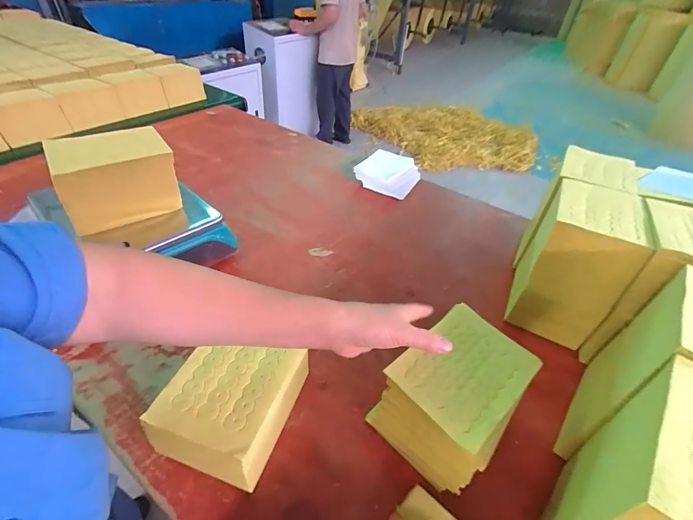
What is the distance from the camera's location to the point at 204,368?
1.288ft

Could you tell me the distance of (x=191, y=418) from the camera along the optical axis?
35.3cm

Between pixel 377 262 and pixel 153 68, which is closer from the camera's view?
pixel 377 262

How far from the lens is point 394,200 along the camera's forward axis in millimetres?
902

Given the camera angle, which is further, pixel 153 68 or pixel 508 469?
pixel 153 68

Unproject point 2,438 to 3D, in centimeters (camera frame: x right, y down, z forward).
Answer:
(-19.0, 9.8, 18.9)

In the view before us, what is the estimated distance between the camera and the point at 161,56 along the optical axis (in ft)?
3.93

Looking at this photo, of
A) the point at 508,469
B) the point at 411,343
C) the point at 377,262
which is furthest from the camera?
the point at 377,262

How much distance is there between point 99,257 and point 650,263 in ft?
2.06

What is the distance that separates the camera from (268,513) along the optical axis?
14.95 inches

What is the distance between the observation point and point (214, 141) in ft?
3.46

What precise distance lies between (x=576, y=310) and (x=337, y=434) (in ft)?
1.33

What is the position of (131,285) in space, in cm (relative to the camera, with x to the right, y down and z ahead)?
(-18.8, 2.2, 29.9)

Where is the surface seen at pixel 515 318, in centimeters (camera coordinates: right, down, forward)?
(29.9, 10.4, 60.5)

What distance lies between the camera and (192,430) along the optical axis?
345 millimetres

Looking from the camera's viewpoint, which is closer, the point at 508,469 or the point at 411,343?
the point at 411,343

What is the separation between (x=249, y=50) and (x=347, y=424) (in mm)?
2499

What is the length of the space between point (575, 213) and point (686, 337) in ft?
0.76

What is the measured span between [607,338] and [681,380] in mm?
249

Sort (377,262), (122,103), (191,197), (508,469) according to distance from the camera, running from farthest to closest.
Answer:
(122,103), (377,262), (191,197), (508,469)

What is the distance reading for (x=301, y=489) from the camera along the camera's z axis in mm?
400

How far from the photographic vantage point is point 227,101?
1.32 metres

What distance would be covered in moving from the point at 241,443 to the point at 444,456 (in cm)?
20.7
